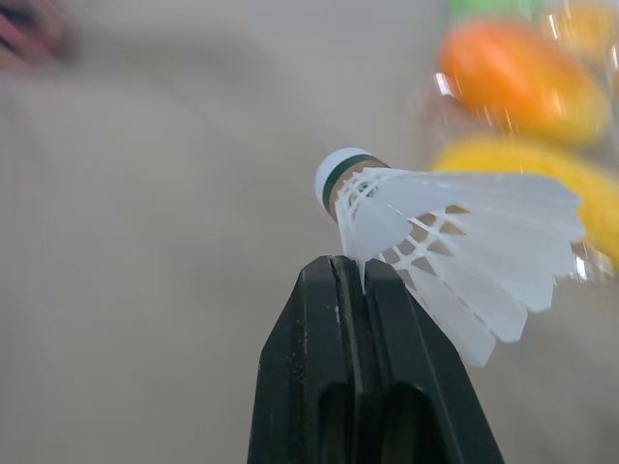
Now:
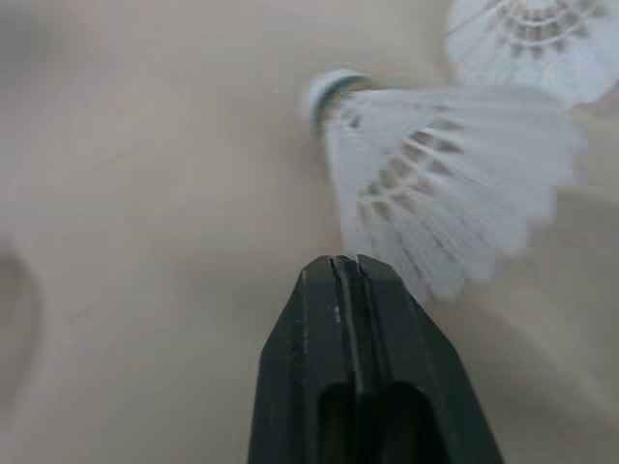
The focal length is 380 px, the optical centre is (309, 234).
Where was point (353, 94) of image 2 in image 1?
moved
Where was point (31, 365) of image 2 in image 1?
out of view
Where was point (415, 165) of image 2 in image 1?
moved
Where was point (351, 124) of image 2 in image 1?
moved
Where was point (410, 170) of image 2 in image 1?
moved
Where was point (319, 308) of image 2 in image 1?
on the gripper
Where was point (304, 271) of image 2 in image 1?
on the gripper
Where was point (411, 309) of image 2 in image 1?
on the gripper
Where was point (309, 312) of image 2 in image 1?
on the gripper
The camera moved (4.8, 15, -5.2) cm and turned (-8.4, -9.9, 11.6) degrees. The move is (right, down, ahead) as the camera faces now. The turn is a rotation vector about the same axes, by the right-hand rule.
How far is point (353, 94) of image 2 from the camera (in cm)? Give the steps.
Same point in image 1: it moved, so can't triangulate
Depth ≈ 12.1 cm
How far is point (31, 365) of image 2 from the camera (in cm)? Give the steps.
Same point in image 1: out of view, so can't triangulate
Depth ≈ 10.4 cm
